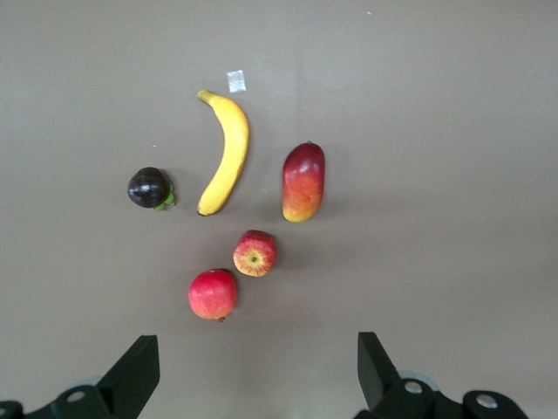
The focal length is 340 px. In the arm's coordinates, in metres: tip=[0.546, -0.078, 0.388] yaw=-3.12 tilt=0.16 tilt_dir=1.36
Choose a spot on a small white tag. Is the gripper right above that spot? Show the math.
Small white tag: at (234, 81)
Where the gripper would land: (283, 195)
Error right in the picture ≈ -0.071 m
Error up in the picture ≈ 0.170 m
Picture right, in the arm's axes = (cos(yaw), sin(yaw)) = (cos(-3.12), sin(-3.12)) = (-1.000, -0.022)
Picture up, in the arm's axes = (-sin(yaw), cos(yaw)) = (0.022, -1.000)
Move = error right × picture right + error up × picture up = -0.071 × (-1.000, -0.022) + 0.170 × (0.022, -1.000) = (0.075, -0.168) m
Target = tip + move = (0.546, -0.078) + (0.075, -0.168) = (0.621, -0.246) m
Length of the move = √(0.075² + (-0.168)²) = 0.184 m
Lined up (within 0.02 m)? 0.184 ≥ 0.02, so no
